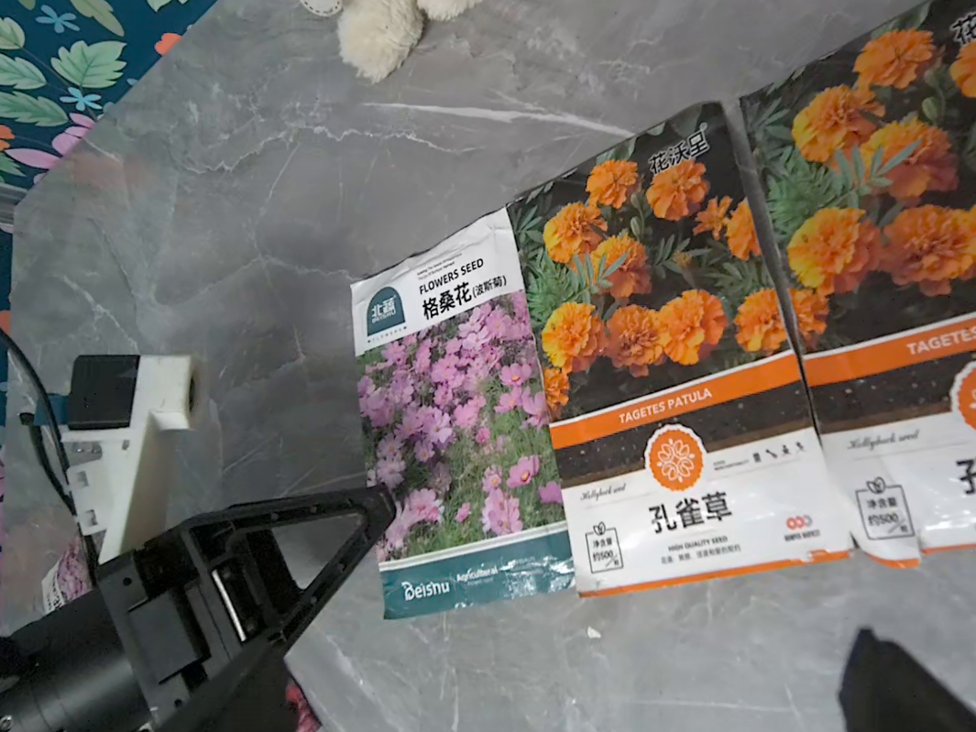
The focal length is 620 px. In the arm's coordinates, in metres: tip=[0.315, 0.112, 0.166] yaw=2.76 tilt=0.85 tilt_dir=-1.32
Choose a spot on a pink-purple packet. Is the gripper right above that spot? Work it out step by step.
Pink-purple packet: pixel (455, 400)
Where the gripper would land: (793, 550)
Error right in the image ~ -0.161 m
Error up in the image ~ 0.056 m
Image right, in the arm's axes = (cos(yaw), sin(yaw)) = (cos(2.76), sin(2.76)) = (-0.928, 0.372)
Image up, in the arm's axes = (-sin(yaw), cos(yaw)) = (-0.372, -0.928)
Move = error right * image right + error up * image up = -0.161 * (-0.928, 0.372) + 0.056 * (-0.372, -0.928) = (0.129, -0.112) m
Goal = tip + move = (0.315, 0.112) + (0.129, -0.112) = (0.444, 0.000) m
Distance to move = sqrt(0.129**2 + (-0.112)**2) = 0.171 m
Lined up (within 0.02 m)? 0.171 >= 0.02, so no
